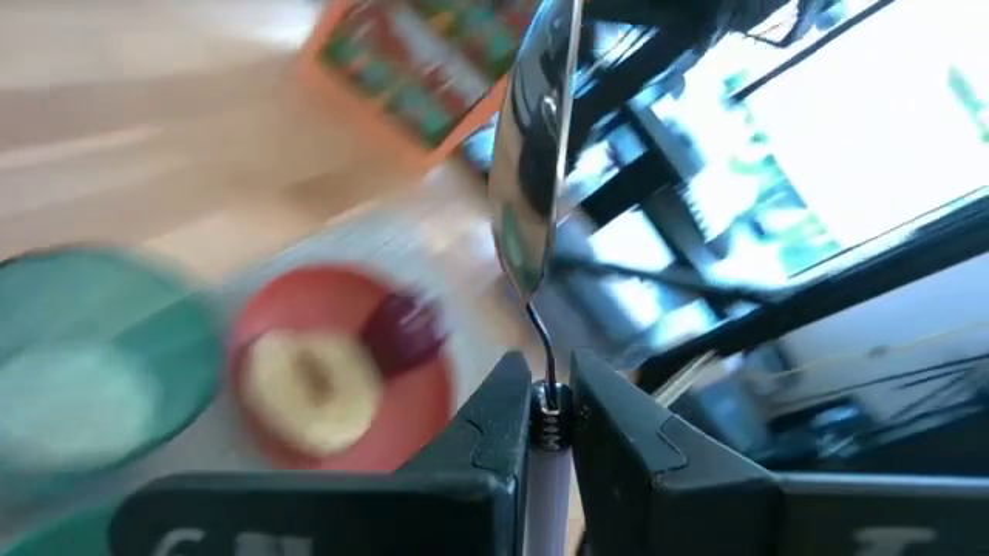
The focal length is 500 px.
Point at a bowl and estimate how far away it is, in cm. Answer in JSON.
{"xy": [101, 311], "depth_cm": 21.9}
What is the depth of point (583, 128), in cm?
69.5
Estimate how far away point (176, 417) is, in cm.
22.7
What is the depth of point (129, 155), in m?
0.401
